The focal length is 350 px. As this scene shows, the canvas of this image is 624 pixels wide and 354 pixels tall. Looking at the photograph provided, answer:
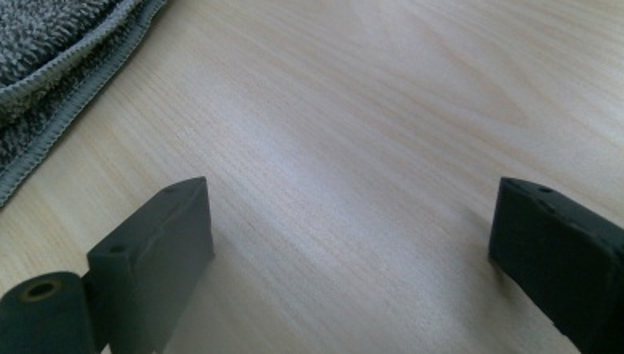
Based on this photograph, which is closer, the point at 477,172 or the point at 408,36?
the point at 477,172

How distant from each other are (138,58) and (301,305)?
11.6cm

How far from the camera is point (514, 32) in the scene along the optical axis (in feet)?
0.47

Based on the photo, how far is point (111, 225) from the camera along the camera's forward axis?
0.11m

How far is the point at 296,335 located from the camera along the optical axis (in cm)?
9.0

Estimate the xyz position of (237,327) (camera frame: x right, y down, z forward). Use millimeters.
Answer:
(-19, 40, 92)

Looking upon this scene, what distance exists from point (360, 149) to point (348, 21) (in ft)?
0.21

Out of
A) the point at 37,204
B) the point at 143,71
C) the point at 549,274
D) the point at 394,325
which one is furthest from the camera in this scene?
the point at 143,71

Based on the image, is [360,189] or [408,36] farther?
[408,36]

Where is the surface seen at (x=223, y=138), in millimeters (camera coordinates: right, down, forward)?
(-31, -13, 121)

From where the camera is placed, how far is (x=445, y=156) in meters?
0.12

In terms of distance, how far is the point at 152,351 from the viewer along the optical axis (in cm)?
6.5

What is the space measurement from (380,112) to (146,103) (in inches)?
3.38

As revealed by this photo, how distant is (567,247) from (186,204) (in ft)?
0.25

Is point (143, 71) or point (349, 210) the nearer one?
point (349, 210)

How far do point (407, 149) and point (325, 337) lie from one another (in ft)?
0.21

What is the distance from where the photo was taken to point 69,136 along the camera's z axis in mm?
123

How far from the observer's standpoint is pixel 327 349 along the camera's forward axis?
0.290 ft

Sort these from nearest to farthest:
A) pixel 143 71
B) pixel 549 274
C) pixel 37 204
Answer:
pixel 549 274 → pixel 37 204 → pixel 143 71

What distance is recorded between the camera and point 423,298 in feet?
0.31

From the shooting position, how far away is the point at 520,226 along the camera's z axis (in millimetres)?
76

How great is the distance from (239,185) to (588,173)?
0.371 ft

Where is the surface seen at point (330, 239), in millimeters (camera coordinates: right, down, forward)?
(5, 18, 102)
